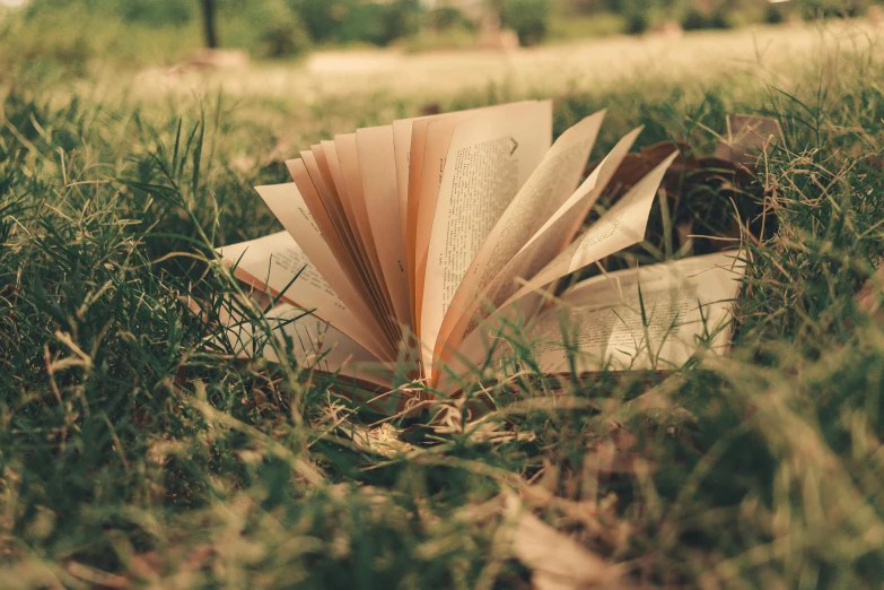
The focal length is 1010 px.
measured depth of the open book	45 centimeters
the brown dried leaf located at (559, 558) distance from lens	32 centimeters
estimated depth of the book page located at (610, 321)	46 centimeters
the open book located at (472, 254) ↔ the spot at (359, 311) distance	6 centimeters
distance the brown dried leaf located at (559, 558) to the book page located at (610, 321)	16 centimeters
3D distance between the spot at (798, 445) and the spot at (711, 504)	4 centimeters
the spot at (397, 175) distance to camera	45 centimeters
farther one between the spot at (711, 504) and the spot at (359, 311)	the spot at (359, 311)
